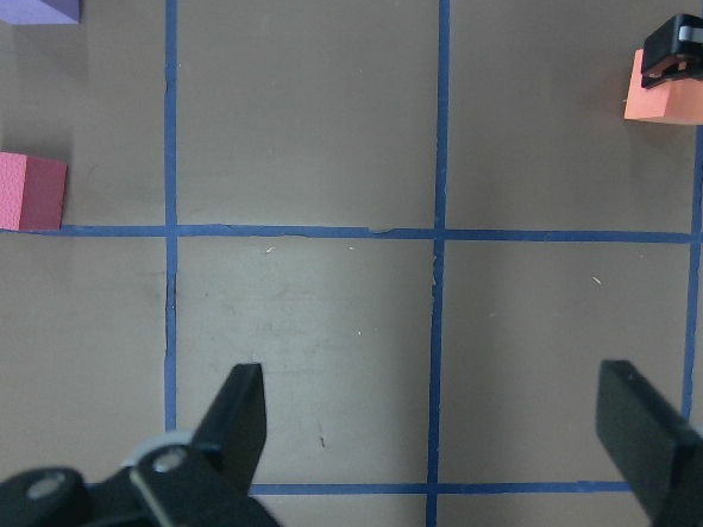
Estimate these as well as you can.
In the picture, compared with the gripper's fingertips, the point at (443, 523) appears lower.
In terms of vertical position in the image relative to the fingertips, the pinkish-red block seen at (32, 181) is further up.
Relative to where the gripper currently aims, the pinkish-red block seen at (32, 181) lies 12.0 in left and 1.0 in up.
